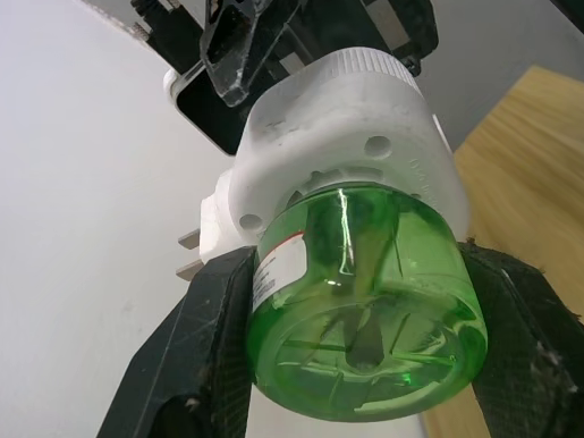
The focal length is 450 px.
### Tell me the distance from the viewpoint to the bottle at pixel (364,289).
Somewhere near 2.7 inches.

### The point at (438,275) and the point at (531,141): which is further from the camera?
The point at (531,141), it's more distant.

### What is the distance between the camera and the point at (372,123)?
3.4 inches or so.

### Check whether the distance from the camera to the point at (390,313) is below 2 inches. Reply YES or NO.
NO

### the depth at the point at (271,42)?
Maybe 4.0 inches.

### please estimate depth for the point at (296,237)
I'd say 3.2 inches.

### How far does the bottle at pixel (364,289) sit from the point at (289,203)?
I'd say 1.3 inches.

### Depth reading at the point at (289,203)?
It's roughly 3.8 inches from the lens.

